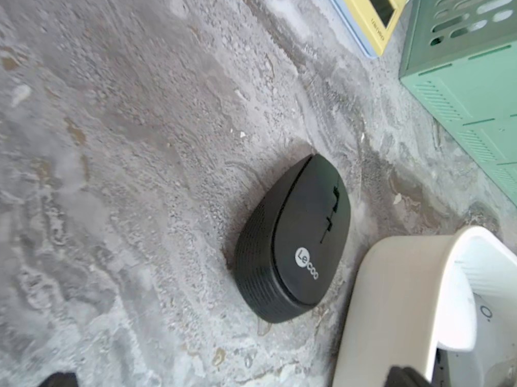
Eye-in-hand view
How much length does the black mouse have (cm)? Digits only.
9.3

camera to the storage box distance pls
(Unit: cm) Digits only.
21.0

